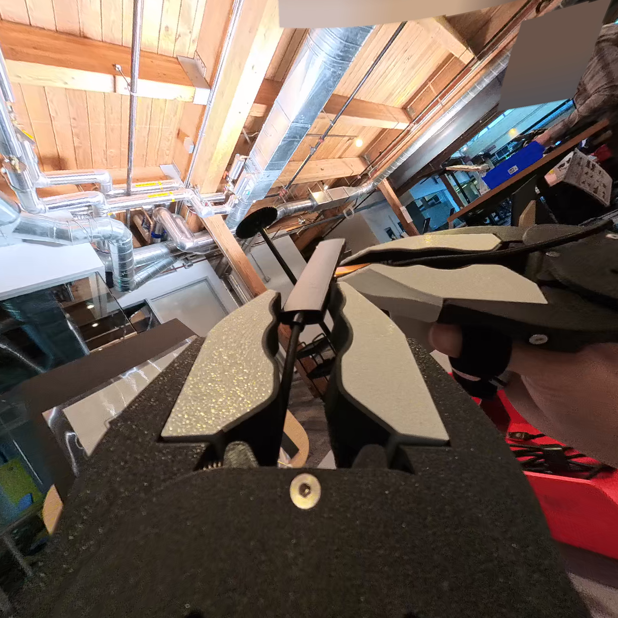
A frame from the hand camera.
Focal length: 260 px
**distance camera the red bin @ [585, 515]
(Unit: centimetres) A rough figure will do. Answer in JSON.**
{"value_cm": 24}

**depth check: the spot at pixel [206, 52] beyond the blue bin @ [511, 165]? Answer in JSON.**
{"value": true}

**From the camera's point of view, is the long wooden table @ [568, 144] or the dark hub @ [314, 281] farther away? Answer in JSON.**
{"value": "long wooden table"}

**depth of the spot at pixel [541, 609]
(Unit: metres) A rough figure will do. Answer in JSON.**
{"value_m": 0.04}

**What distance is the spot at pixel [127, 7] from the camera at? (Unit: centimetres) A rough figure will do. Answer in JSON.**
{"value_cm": 178}

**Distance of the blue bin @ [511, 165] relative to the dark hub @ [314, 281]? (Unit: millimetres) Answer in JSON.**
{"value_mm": 1961}

